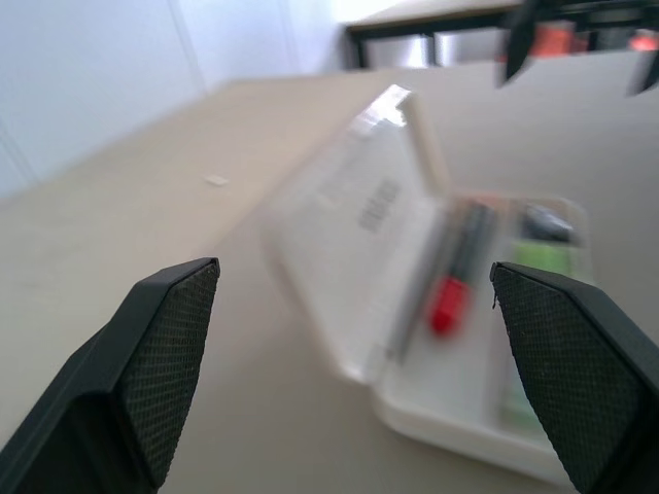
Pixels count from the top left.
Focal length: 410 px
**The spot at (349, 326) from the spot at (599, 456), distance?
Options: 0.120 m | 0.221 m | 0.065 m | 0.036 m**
0.120 m

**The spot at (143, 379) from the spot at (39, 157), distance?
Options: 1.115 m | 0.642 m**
0.642 m

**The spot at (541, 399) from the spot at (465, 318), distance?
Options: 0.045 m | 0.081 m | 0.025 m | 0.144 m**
0.144 m

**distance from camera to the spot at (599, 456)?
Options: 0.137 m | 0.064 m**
0.064 m

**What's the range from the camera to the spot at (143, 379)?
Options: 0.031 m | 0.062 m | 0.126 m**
0.062 m

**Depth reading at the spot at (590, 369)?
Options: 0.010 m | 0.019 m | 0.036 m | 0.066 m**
0.066 m

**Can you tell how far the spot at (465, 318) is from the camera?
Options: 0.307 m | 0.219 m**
0.219 m

